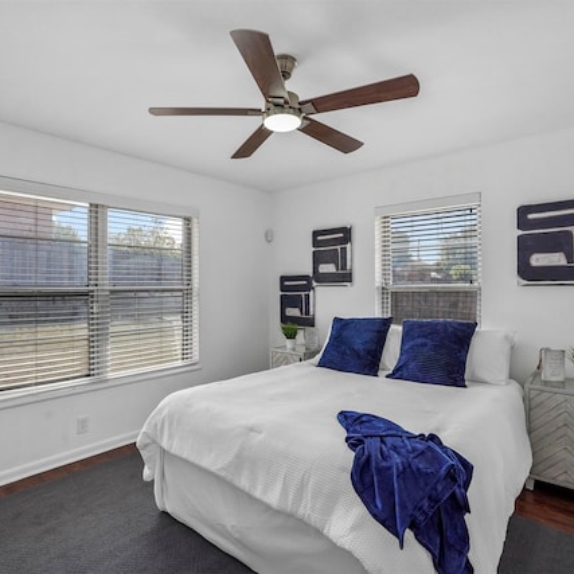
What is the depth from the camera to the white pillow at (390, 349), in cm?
327.9
